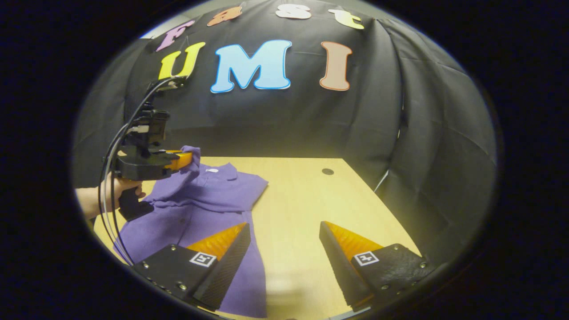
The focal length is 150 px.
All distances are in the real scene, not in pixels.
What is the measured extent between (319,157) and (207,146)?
0.570 m

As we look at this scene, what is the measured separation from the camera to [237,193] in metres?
0.410

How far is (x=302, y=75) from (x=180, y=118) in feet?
2.026

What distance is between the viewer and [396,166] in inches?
22.46

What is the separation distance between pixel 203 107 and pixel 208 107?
2.5 centimetres

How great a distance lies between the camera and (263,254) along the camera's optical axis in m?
0.238

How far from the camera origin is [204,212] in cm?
31.7

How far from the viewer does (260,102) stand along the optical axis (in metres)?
0.540

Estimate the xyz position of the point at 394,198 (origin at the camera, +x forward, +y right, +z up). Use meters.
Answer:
(0.580, 0.578, -0.206)

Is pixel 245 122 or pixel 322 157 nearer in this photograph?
pixel 245 122

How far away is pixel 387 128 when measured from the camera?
553 mm

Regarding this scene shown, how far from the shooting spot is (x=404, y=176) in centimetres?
52.1

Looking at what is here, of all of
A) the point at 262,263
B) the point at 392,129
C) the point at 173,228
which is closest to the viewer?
the point at 262,263

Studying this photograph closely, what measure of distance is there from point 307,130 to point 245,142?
0.961 ft

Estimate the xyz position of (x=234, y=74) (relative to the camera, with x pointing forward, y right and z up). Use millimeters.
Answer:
(464, -214, 429)

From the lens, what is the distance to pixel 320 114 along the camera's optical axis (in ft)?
1.957

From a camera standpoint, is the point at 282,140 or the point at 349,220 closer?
the point at 349,220
